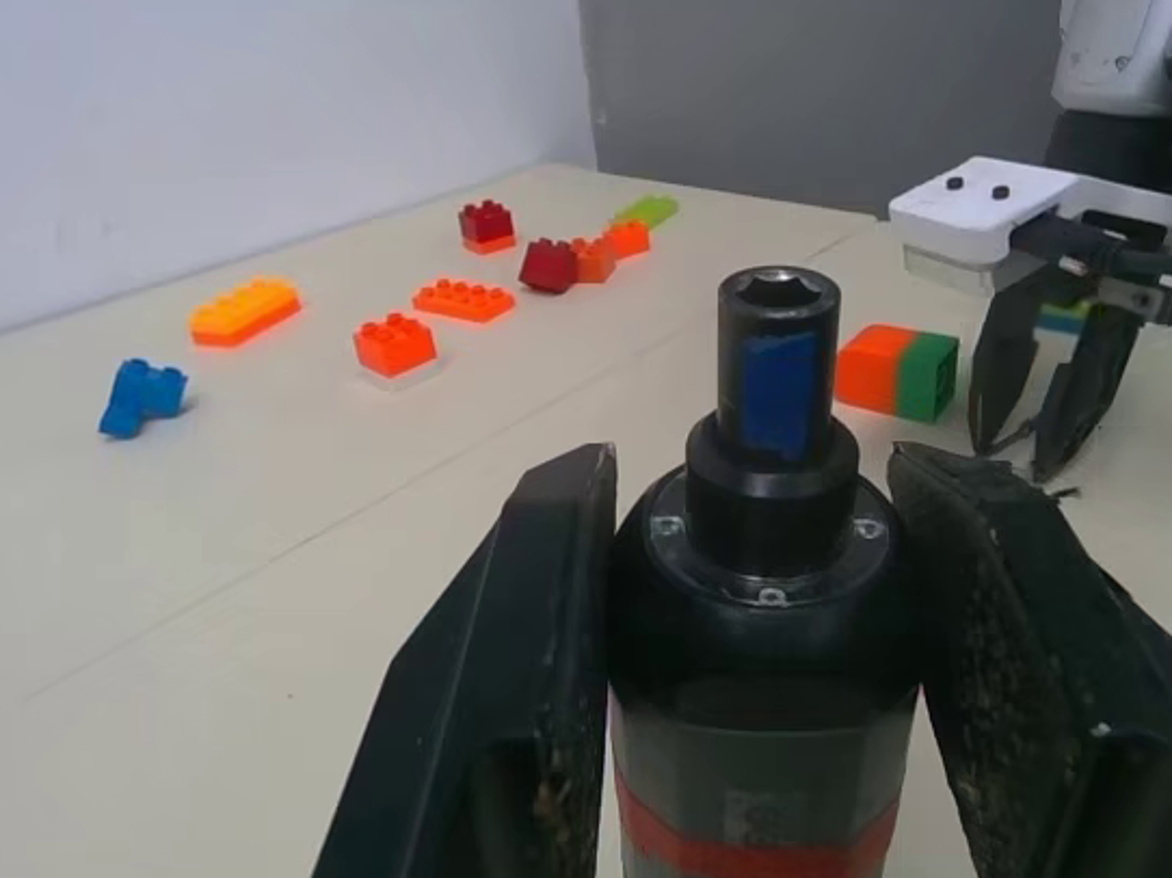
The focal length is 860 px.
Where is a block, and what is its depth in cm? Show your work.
Pixel: (234, 316)
Edges: (193, 340), (290, 287)
Size in the image = √((290 − 193)² + (340 − 287)²) = 111 px
True size ≈ 6.9 cm
Depth = focal length × true size ÷ size in the image = 860 × 6.9 ÷ 111 = 53.5 cm
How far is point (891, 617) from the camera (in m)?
0.080
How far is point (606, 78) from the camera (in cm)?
89.3
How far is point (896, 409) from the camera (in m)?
0.390
